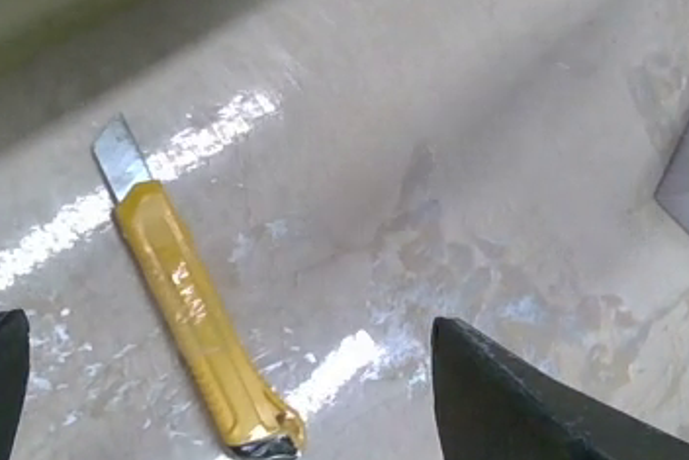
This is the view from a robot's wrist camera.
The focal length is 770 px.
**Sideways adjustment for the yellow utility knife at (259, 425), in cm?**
right: 0.5 centimeters

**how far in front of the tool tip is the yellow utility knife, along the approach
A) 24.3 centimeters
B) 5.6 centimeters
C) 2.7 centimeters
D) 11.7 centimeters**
B)

